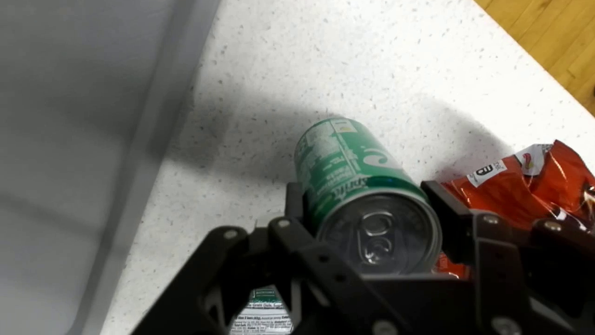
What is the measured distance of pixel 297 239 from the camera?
0.356 ft

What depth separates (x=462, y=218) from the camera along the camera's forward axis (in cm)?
13.2

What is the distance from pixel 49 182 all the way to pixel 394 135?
22.5 centimetres

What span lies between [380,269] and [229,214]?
0.128m

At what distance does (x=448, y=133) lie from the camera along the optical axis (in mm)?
245

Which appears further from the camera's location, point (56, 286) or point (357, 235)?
point (56, 286)

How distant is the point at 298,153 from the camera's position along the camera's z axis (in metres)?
0.200

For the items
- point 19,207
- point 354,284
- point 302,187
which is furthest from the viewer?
point 19,207

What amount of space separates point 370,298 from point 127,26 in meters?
0.186

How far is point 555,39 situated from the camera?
3.779ft

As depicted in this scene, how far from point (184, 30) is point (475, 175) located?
7.90 inches

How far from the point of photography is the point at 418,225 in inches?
5.58

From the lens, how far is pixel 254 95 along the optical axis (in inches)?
8.37

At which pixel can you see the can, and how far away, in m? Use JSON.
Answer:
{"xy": [346, 156], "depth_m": 0.157}

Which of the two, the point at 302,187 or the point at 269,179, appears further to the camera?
the point at 269,179

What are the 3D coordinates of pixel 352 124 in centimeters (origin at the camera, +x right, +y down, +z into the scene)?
(3.0, -2.2, 19.6)

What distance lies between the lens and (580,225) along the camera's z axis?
199 mm

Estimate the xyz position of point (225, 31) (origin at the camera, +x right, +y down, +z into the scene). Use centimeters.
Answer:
(-4.3, -7.6, 19.6)
